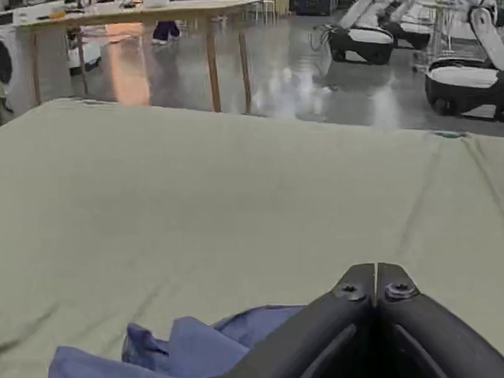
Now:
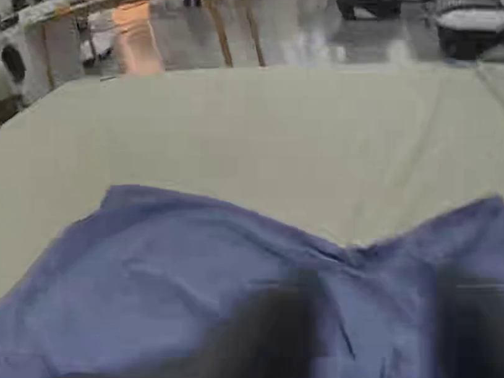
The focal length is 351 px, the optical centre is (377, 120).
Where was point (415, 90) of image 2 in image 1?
[405, 160]
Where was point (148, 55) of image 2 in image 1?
[134, 70]
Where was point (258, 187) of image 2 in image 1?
[248, 256]
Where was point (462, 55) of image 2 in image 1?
[448, 112]
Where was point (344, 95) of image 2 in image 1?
[335, 160]
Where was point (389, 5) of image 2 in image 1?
[380, 51]
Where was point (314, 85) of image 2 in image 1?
[305, 144]
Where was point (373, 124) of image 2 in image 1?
[363, 196]
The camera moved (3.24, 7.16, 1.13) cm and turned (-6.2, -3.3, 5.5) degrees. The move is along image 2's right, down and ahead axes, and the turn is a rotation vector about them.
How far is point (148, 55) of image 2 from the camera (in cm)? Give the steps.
Same point in image 1: (134, 70)
Lens distortion: too large to triangulate
Depth ~ 344.9 cm
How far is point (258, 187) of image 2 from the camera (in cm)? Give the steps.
Same point in image 1: (248, 256)
Lens distortion: too large to triangulate
Depth ~ 52.9 cm
